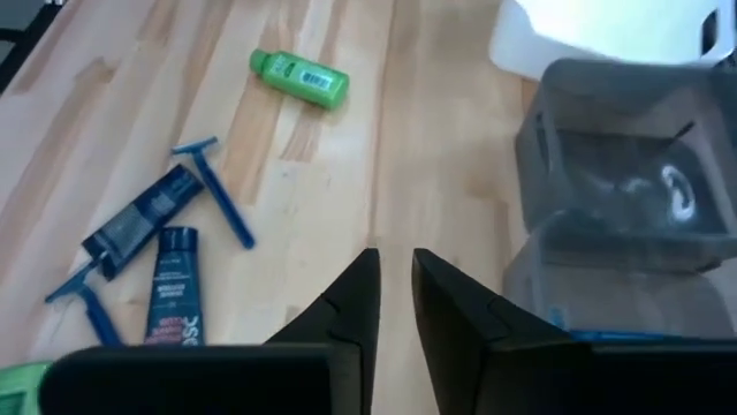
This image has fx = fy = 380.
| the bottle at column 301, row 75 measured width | 4 cm. |
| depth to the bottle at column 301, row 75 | 35 cm. |
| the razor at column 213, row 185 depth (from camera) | 32 cm. |
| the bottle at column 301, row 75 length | 10 cm. |
